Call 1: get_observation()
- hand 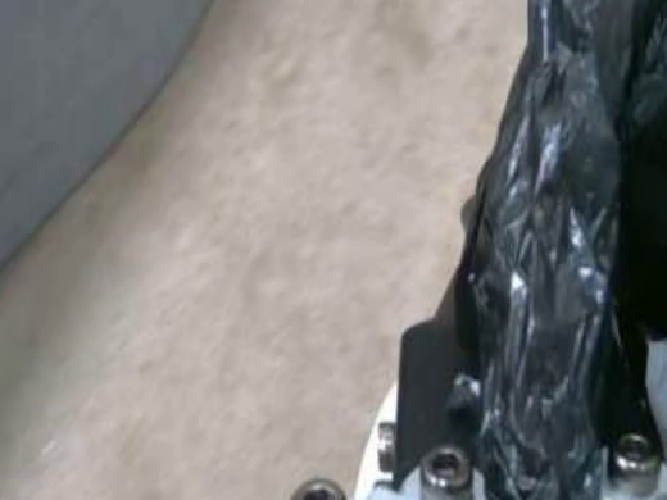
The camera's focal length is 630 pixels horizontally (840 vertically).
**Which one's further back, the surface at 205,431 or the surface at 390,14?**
The surface at 390,14

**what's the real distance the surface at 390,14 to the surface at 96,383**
0.358m

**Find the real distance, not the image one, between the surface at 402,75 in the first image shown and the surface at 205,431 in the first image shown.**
0.287m

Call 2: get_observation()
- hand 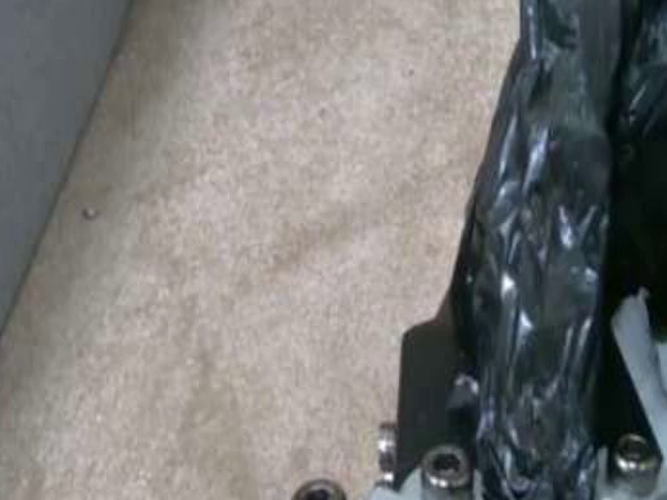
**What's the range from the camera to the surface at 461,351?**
0.128m

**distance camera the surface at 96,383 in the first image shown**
0.478m

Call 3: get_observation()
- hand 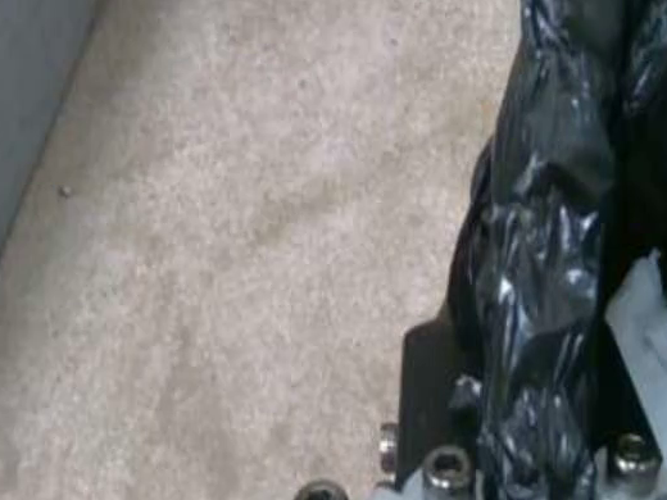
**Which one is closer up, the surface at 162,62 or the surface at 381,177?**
The surface at 381,177

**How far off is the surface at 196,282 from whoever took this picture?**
0.491m

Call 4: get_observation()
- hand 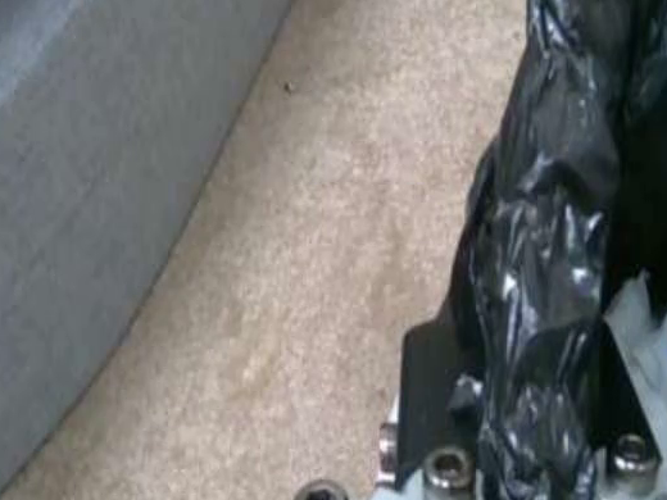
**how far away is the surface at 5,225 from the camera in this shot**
0.386m

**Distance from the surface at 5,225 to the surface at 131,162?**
0.098m

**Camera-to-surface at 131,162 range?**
0.464m

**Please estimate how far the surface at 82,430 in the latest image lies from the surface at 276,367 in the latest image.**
0.141m

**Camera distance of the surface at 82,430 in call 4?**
0.461m

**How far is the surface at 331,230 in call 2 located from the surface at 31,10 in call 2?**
0.282m

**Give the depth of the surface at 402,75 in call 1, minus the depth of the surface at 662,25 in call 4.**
0.454m

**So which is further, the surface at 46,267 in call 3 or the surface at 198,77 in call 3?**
The surface at 198,77 in call 3

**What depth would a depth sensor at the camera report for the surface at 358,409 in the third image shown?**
0.405m

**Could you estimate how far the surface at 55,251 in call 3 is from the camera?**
0.540m

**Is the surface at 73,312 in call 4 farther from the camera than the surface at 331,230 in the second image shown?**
No

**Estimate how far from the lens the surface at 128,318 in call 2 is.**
0.512m

